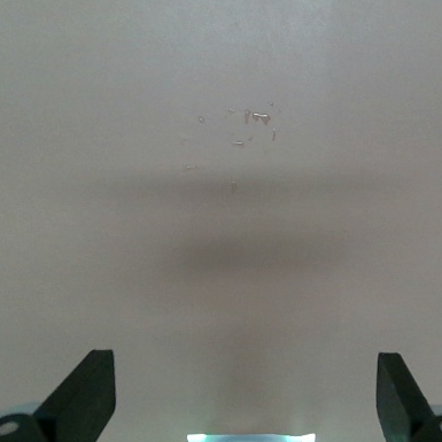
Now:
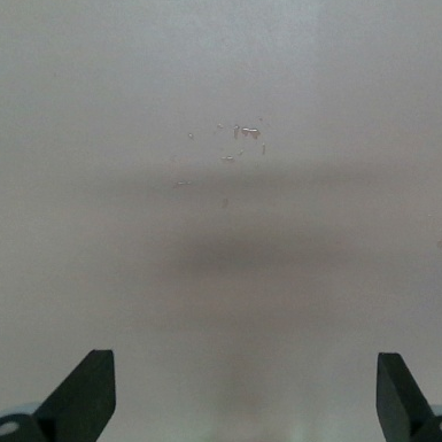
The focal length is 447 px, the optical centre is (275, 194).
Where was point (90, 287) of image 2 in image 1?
[95, 270]
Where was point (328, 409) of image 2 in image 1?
[331, 398]
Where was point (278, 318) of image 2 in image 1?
[283, 306]
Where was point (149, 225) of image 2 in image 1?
[157, 209]
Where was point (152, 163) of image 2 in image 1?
[161, 146]
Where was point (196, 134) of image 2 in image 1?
[207, 118]
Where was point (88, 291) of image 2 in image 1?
[94, 274]
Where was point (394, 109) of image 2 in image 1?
[404, 98]
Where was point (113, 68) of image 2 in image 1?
[125, 49]
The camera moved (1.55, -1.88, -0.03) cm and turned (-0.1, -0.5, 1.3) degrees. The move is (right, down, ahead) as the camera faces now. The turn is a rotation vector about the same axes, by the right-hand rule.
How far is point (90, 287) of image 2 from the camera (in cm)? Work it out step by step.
Same point in image 1: (95, 270)
Lens distortion: small
Corrected for the turn = (95, 270) rotated by (0.1, 0.5, -1.3) degrees = (101, 273)
Disparity in y = 273 - 287 = -14 px
Pixels from centre = 273 - 194 = 79 px
Depth = (focal length * move down - pixels from centre * move ahead) / disparity = (447 * (-1.88) - 79 * (-0.03)) / (-14) = (-840.36 - (-2.37)) / (-14) = -837.99 / (-14) = 59.9 cm
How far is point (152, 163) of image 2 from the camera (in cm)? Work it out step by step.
Same point in image 1: (161, 146)
Lens distortion: small
Corrected for the turn = (161, 146) rotated by (0.1, 0.5, -1.3) degrees = (164, 148)
Disparity in y = 148 - 163 = -15 px
Pixels from centre = 148 - 194 = -46 px
Depth = (focal length * move down - pixels from centre * move ahead) / disparity = (447 * (-1.88) - (-46) * (-0.03)) / (-15) = (-840.36 - 1.38) / (-15) = -841.74 / (-15) = 56.1 cm
